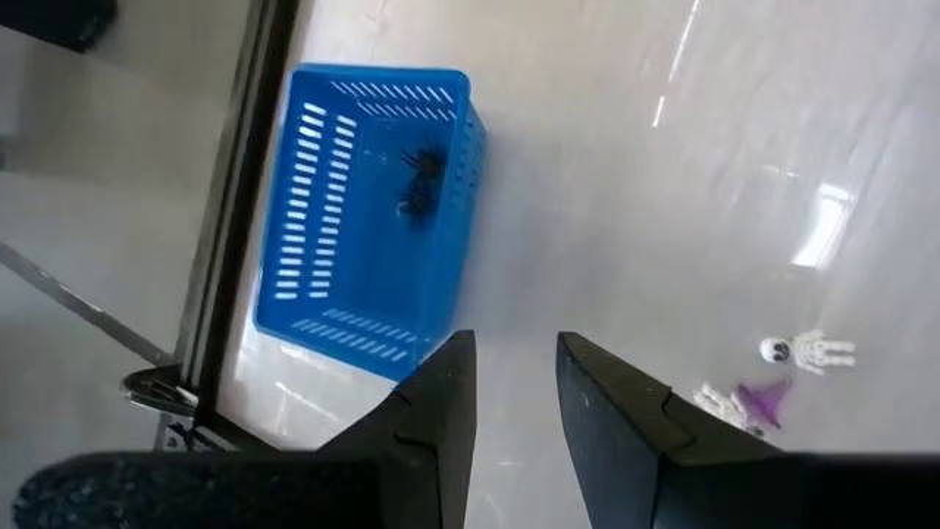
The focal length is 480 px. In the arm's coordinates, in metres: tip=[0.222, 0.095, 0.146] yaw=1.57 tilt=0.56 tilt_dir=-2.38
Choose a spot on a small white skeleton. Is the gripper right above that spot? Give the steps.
Small white skeleton: at (808, 347)
Spot straight below the gripper: (612, 317)
Gap right in the picture ≈ 0.086 m
Gap up in the picture ≈ -0.012 m
Picture right, in the arm's axes = (cos(yaw), sin(yaw)) = (cos(1.57), sin(1.57)) = (0.001, 1.000)
Picture up, in the arm's axes = (-sin(yaw), cos(yaw)) = (-1.000, 0.001)
Move = gap right × picture right + gap up × picture up = 0.086 × (0.001, 1.000) + (-0.012) × (-1.000, 0.001) = (0.012, 0.086) m
Target = tip + move = (0.222, 0.095) + (0.012, 0.086) = (0.234, 0.181) m
Distance to move = √(0.012² + 0.086²) = 0.087 m
Lined up (within 0.02 m)? 0.087 ≥ 0.02, so no
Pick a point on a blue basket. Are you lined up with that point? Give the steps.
Blue basket: at (360, 269)
Spot straight below the gripper: (612, 317)
Gap right in the picture ≈ -0.158 m
Gap up in the picture ≈ 0.029 m
Picture right, in the arm's axes = (cos(yaw), sin(yaw)) = (cos(1.57), sin(1.57)) = (0.001, 1.000)
Picture up, in the arm's axes = (-sin(yaw), cos(yaw)) = (-1.000, 0.001)
Move = gap right × picture right + gap up × picture up = -0.158 × (0.001, 1.000) + 0.029 × (-1.000, 0.001) = (-0.029, -0.158) m
Target = tip + move = (0.222, 0.095) + (-0.029, -0.158) = (0.193, -0.063) m
Distance to move = √((-0.029)² + (-0.158)²) = 0.161 m
Lined up (within 0.02 m)? 0.161 ≥ 0.02, so no
